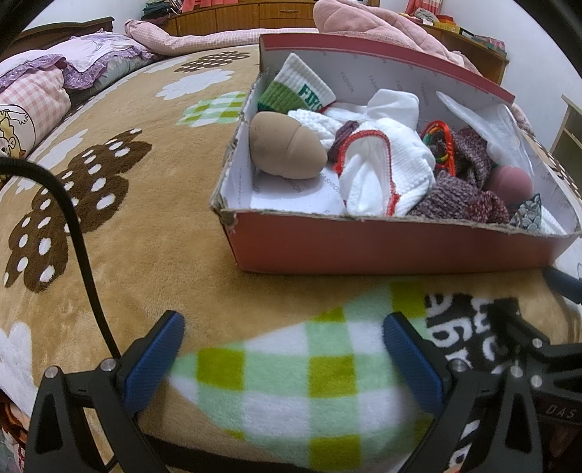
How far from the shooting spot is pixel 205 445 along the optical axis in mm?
65

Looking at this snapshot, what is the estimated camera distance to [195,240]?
0.129m

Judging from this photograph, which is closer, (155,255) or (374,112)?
(155,255)

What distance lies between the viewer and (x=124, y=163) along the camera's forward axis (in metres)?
0.189

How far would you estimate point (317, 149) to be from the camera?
14.2 cm

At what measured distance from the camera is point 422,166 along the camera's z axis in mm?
113

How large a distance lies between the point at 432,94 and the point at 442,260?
0.177 metres

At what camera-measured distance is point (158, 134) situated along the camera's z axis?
222 mm

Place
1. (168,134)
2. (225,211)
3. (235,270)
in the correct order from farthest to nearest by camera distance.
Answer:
(168,134) > (235,270) > (225,211)

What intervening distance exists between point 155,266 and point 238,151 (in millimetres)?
78

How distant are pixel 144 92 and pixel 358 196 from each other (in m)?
0.547

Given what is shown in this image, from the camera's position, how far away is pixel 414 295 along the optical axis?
110 mm

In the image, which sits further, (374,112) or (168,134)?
(168,134)

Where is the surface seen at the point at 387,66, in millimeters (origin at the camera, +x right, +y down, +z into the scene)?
(85, -149, 158)

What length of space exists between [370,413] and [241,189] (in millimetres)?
122

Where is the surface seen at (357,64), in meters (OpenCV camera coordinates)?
(0.058, -0.148, 0.160)

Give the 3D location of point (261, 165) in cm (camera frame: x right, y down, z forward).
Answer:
(-1.8, -4.5, 14.4)

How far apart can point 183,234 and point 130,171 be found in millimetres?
114

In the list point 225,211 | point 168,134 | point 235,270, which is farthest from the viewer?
point 168,134

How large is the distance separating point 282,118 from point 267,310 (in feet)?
0.363

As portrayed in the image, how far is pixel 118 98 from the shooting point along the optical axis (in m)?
0.409

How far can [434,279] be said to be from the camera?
0.116 metres

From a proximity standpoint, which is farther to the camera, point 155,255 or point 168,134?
point 168,134
